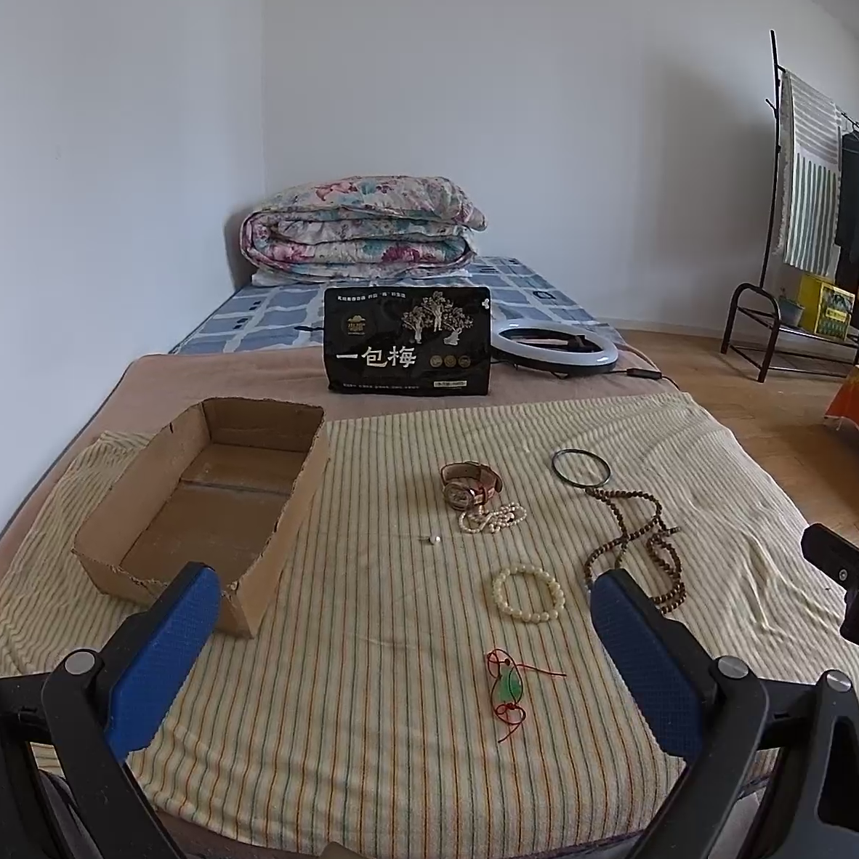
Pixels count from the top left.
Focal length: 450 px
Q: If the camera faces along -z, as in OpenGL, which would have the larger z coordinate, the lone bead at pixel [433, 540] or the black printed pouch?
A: the lone bead
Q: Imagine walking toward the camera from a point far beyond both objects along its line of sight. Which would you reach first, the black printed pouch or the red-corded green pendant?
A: the black printed pouch
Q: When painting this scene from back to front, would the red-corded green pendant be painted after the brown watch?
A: yes
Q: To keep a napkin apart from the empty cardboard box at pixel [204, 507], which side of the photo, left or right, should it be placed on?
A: right
